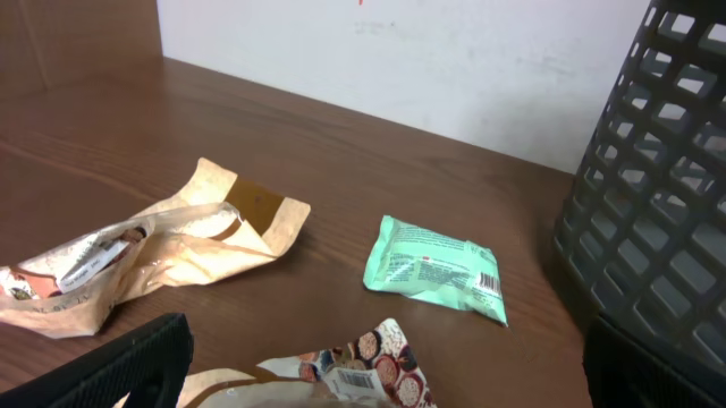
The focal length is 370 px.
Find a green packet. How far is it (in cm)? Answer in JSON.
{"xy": [429, 266], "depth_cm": 30.5}
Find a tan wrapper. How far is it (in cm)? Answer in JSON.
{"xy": [193, 254], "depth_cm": 27.4}
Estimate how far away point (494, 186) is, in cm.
50.5
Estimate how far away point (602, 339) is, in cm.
7.8
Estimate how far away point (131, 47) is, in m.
0.600
